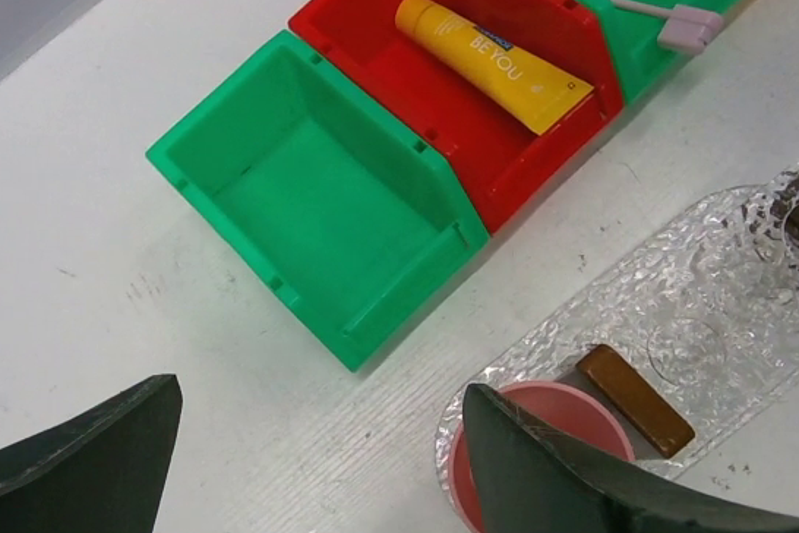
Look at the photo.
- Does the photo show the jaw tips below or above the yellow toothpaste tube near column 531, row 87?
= below
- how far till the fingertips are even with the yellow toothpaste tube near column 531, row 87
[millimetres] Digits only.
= 263
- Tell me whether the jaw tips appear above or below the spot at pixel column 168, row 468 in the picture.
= above
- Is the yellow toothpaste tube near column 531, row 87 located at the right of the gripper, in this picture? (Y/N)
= Y
